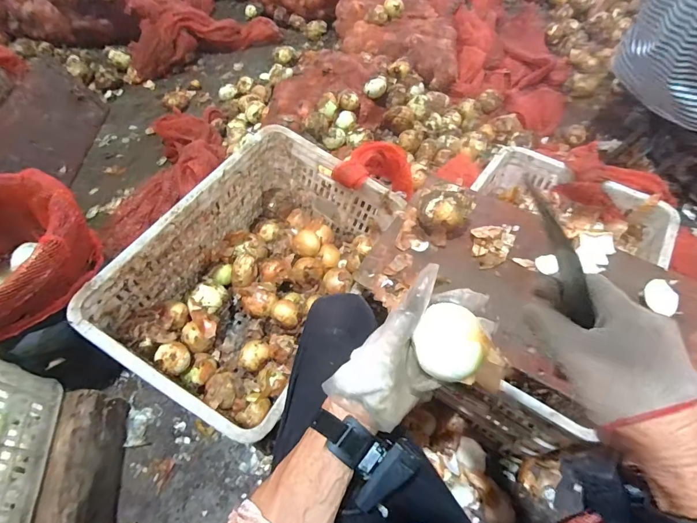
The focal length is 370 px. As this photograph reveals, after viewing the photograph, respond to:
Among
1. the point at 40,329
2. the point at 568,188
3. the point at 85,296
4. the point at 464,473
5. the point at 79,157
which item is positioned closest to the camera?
the point at 85,296

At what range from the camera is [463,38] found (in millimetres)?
1494

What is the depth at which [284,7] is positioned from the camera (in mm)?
1714

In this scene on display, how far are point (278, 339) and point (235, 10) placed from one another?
1.961 metres

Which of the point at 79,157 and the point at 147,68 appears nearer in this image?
the point at 79,157

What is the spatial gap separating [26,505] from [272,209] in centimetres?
68.1

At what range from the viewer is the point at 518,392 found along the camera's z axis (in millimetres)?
527

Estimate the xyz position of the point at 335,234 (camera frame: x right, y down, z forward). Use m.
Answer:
(-0.033, -0.069, 0.954)

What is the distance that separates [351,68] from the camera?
1201 mm

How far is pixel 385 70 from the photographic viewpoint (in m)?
1.261

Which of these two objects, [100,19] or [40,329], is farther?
[100,19]

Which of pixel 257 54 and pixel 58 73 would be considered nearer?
pixel 58 73

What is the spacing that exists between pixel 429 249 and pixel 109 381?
751 millimetres

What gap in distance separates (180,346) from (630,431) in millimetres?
697

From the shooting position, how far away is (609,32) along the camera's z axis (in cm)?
149.2

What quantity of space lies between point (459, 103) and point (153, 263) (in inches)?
45.37

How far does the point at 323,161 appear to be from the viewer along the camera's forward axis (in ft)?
2.617

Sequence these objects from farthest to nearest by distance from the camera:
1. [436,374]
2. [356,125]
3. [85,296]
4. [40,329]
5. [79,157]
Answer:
[79,157] > [356,125] > [40,329] > [85,296] > [436,374]

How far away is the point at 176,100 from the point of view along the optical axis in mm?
1389

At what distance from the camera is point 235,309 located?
0.855 m

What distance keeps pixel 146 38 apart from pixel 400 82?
108.1 cm

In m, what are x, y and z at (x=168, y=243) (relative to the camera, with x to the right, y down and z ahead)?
(-0.327, -0.032, 0.676)

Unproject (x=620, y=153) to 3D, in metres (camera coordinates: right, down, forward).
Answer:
(0.840, -0.334, 1.150)
